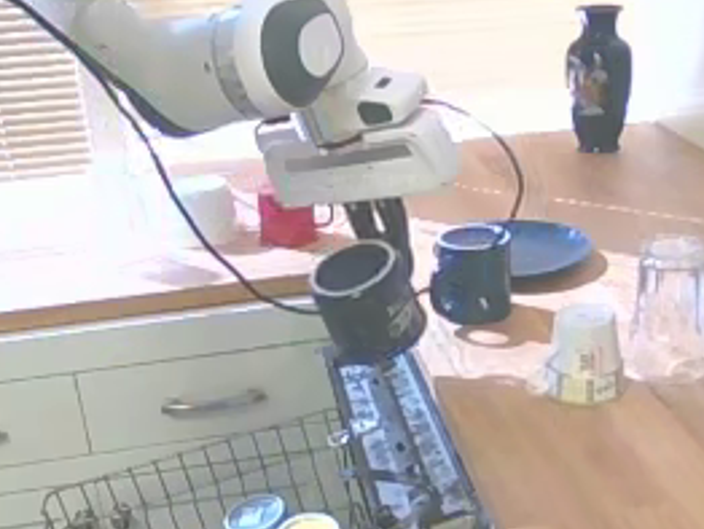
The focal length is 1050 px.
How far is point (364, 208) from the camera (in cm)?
104.5
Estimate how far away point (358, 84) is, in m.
0.959
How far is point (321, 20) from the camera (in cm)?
88.0
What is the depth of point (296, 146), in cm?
102.5
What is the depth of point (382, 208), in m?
1.035
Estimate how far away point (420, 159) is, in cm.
97.4
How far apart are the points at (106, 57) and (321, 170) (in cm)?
25.4
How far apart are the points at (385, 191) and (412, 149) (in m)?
0.061
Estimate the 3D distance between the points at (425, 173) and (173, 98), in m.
0.239
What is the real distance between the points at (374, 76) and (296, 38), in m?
0.142
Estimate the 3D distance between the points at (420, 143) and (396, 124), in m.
0.028
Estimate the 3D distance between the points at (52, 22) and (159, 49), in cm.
11.3
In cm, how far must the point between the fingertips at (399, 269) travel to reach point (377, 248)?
3.6
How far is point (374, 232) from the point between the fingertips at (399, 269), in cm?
5.3
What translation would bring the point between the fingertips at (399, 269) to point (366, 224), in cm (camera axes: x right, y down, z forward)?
-3.2, -4.5, -3.1
